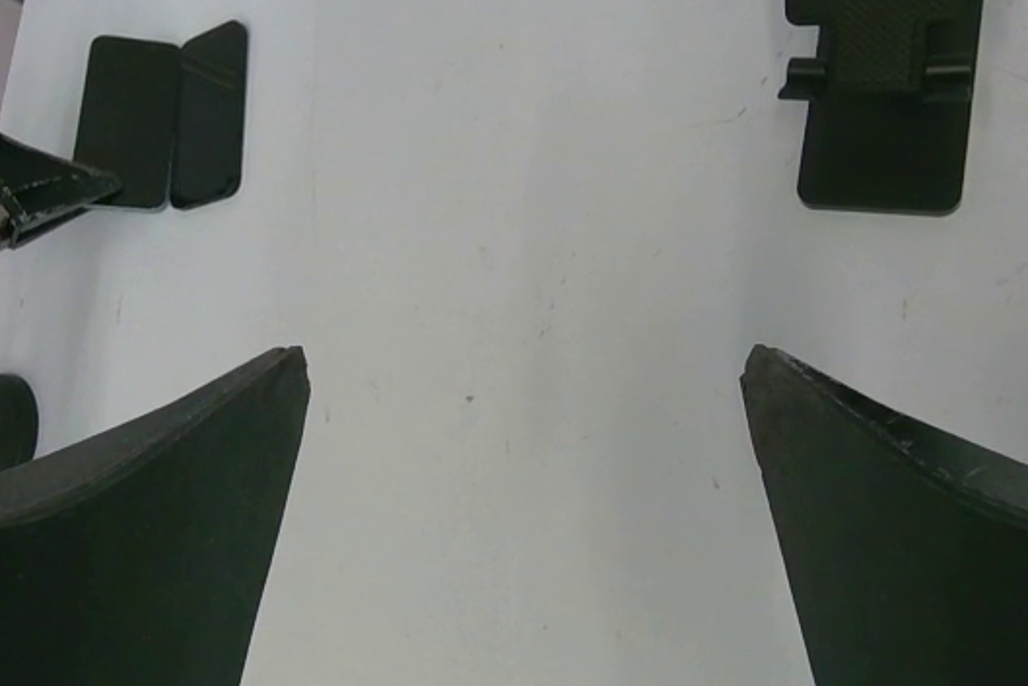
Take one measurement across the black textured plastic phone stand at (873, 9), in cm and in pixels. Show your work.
Physical span ≈ 6.8 cm
Edge pixels: (786, 4), (980, 16)
Apparent span = √((980 − 786)² + (16 − 4)²) = 194 px
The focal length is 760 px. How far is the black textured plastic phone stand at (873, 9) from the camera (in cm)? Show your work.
Depth = focal length × physical span ÷ apparent span = 760 × 6.8 ÷ 194 = 26.6 cm
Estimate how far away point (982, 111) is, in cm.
34.2
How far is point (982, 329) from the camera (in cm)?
32.3
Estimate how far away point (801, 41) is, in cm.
38.9
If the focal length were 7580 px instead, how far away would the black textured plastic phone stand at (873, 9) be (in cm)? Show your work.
Depth = focal length × physical span ÷ apparent span = 7580 × 6.8 ÷ 194 = 265.7 cm
